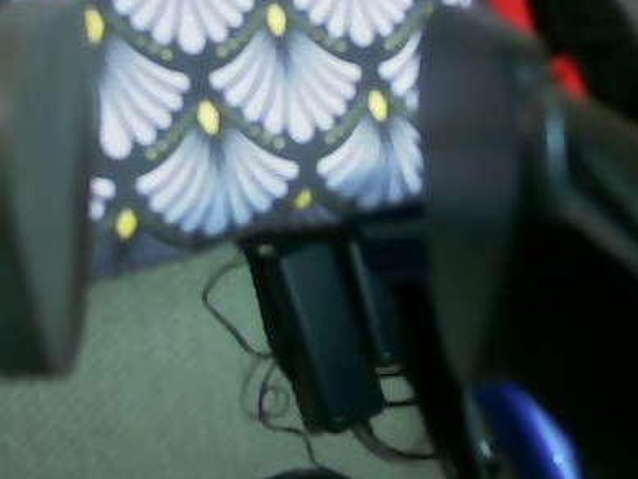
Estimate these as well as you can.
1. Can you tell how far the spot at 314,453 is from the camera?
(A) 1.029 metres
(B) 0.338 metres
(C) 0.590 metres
(A)
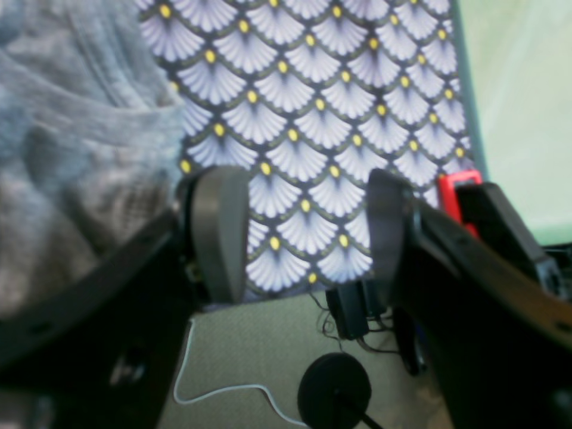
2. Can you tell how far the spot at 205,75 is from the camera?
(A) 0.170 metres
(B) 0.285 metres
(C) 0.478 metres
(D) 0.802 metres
(A)
